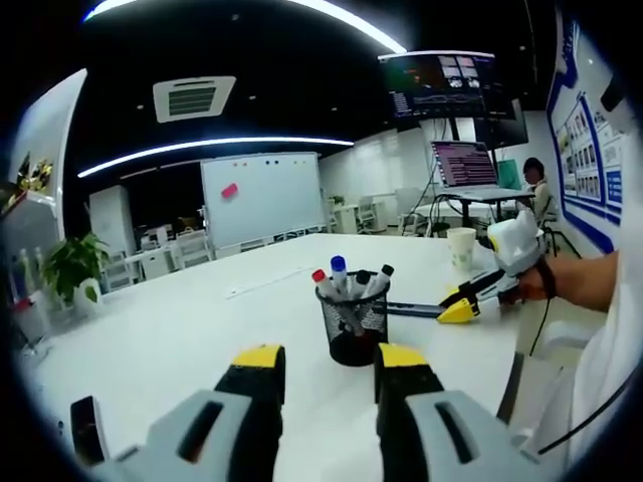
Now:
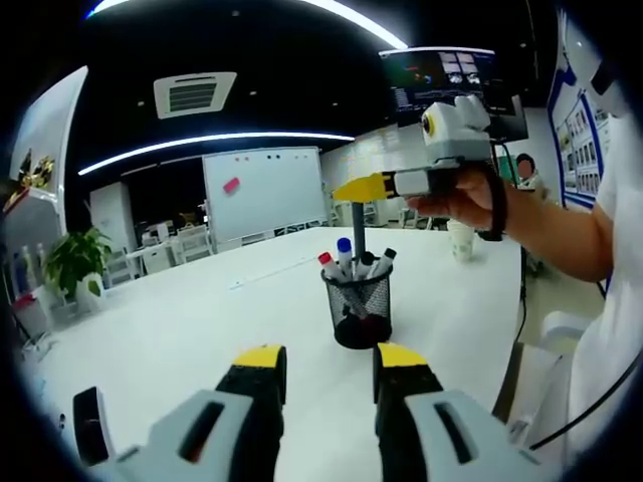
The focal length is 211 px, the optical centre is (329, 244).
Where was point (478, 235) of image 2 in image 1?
[479, 242]
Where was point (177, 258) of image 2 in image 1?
[175, 263]
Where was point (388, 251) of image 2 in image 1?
[385, 267]
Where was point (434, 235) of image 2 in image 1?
[433, 243]
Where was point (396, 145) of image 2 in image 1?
[395, 150]
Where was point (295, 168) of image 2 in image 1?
[294, 173]
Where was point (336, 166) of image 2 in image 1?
[334, 171]
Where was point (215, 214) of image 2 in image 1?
[213, 219]
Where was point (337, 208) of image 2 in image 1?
[336, 213]
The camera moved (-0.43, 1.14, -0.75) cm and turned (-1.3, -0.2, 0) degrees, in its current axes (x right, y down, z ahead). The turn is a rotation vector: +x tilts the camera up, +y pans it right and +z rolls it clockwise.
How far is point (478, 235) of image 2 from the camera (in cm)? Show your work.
Match in image 1: (479, 242)
Lens distortion: too large to triangulate
Depth by eye ≈ 60.6 cm
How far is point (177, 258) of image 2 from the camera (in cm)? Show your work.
Match in image 1: (175, 263)
Lens distortion: too large to triangulate
Depth by eye ≈ 273.0 cm
